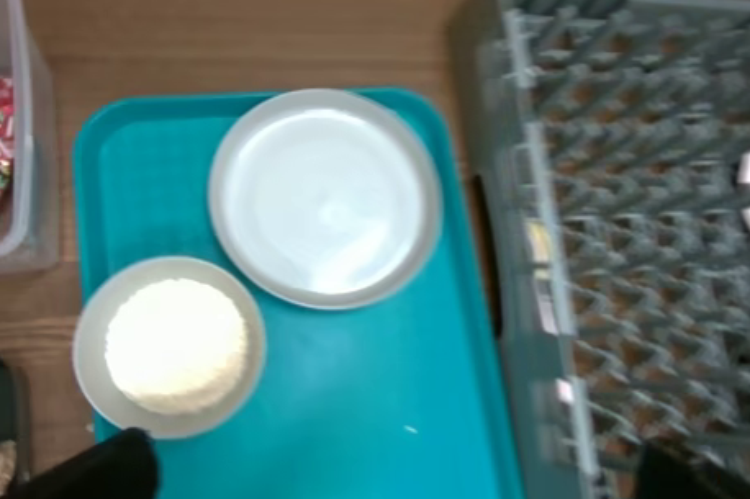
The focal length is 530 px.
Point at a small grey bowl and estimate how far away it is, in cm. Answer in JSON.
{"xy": [169, 267], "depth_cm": 37.6}
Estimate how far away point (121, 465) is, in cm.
8.4
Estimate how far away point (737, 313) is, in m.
0.520
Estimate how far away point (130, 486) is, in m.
0.086
